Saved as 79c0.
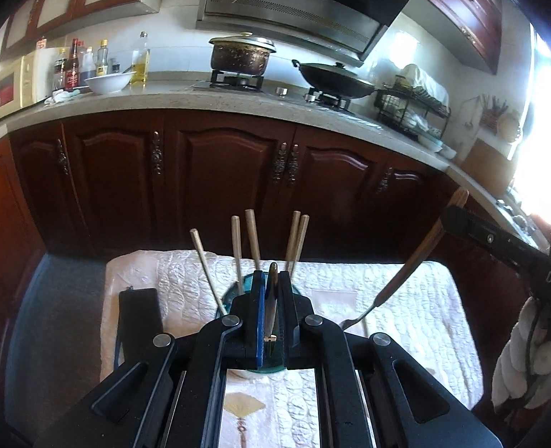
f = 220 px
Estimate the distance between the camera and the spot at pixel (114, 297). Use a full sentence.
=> The spot at pixel (114, 297) lies at roughly 0.305 meters from the camera.
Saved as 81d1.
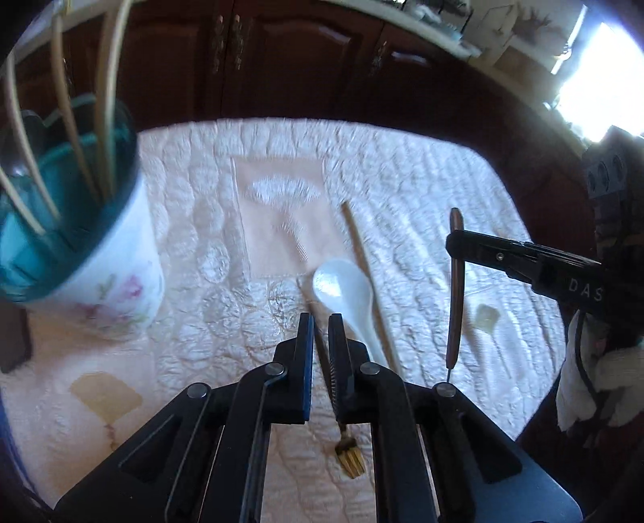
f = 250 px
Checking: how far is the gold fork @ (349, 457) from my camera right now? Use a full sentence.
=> The distance from the camera to the gold fork @ (349, 457) is 0.144 meters.
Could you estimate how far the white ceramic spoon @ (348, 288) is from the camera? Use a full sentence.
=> From the lens, the white ceramic spoon @ (348, 288) is about 0.218 meters away.
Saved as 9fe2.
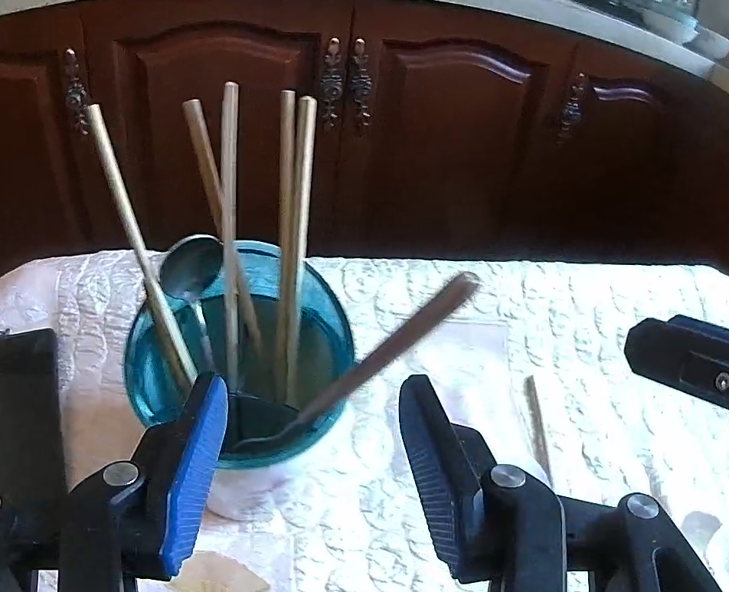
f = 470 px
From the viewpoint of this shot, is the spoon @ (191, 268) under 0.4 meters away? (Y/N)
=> Y
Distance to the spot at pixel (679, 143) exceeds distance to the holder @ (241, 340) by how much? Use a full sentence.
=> The extra depth of the spot at pixel (679, 143) over the holder @ (241, 340) is 0.597 meters.
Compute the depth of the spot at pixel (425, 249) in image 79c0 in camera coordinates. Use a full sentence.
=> The scene depth at the spot at pixel (425, 249) in image 79c0 is 0.128 meters.
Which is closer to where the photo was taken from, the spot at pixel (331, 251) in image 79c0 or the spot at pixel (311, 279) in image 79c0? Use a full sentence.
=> Of the spot at pixel (331, 251) in image 79c0 and the spot at pixel (311, 279) in image 79c0, the one in front from the camera's view is the spot at pixel (311, 279) in image 79c0.
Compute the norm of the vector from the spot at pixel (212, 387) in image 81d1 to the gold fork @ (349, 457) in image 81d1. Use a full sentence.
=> As the crow flies, the spot at pixel (212, 387) in image 81d1 to the gold fork @ (349, 457) in image 81d1 is 0.114 meters.
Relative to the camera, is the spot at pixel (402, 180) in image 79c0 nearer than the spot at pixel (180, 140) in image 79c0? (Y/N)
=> N
